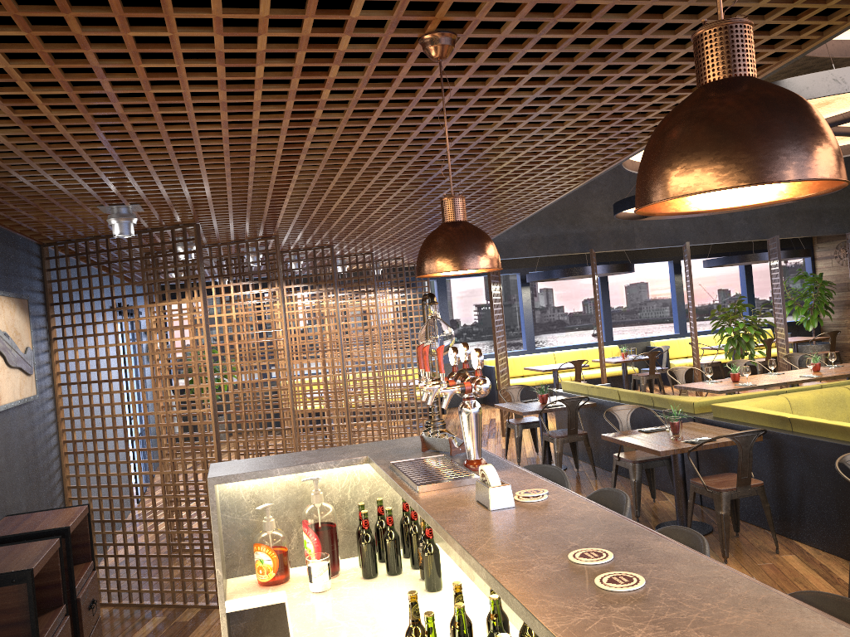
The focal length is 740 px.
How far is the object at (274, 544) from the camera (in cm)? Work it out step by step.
Edge pixels: (266, 503), (273, 585)
True size ≈ 32.1 cm
Size in the image = √((273 - 266)² + (585 - 503)²) = 82 px
Distance = focal length × true size / size in the image = 740 × 32.1 / 82 = 289.7 cm
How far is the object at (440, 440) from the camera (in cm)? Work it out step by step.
Edge pixels: (420, 439), (464, 445)
True size ≈ 16.7 cm
Size in the image = √((464 - 420)² + (445 - 439)²) = 44 px
Distance = focal length × true size / size in the image = 740 × 16.7 / 44 = 280.9 cm
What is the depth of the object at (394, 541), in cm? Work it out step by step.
Edge pixels: (390, 507), (394, 575)
True size ≈ 26.1 cm
Size in the image = √((394 - 390)² + (575 - 507)²) = 68 px
Distance = focal length × true size / size in the image = 740 × 26.1 / 68 = 284.0 cm
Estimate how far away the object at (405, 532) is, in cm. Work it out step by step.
Edge pixels: (405, 501), (405, 558)
True size ≈ 23.1 cm
Size in the image = 558 - 501 = 57 px
Distance = focal length × true size / size in the image = 740 × 23.1 / 57 = 299.9 cm
